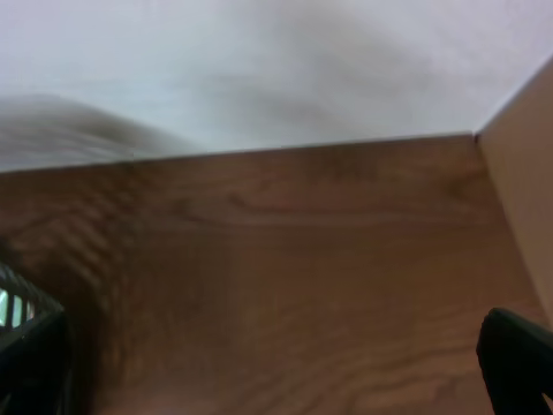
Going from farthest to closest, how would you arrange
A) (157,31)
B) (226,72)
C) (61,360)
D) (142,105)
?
(142,105) > (226,72) > (157,31) > (61,360)

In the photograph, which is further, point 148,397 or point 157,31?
point 148,397

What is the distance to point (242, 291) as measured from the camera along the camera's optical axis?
47.2 cm

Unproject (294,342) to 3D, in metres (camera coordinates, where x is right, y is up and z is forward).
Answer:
(0.022, -0.163, 0.450)

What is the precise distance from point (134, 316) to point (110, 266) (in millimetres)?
72

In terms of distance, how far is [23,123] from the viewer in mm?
432

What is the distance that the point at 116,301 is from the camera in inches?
18.00

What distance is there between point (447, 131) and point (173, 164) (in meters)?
0.420

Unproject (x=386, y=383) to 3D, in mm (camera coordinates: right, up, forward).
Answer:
(130, -207, 438)

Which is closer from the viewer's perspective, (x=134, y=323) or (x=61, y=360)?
(x=61, y=360)

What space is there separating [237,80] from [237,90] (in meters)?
0.016

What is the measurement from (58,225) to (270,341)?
1.034ft

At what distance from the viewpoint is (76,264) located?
0.472 m

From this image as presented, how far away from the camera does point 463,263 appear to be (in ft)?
1.650

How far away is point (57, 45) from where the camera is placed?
33.6cm

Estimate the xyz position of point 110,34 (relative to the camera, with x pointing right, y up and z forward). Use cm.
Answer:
(-14.9, 15.5, 33.1)

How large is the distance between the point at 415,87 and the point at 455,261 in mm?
237

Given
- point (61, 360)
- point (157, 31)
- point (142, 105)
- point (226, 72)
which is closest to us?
point (61, 360)

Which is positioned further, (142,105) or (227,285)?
(227,285)

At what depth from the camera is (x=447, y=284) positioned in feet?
1.610

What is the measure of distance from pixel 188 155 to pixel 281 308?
10.02 inches

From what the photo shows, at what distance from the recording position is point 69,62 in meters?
0.357

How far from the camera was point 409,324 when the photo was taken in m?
0.466
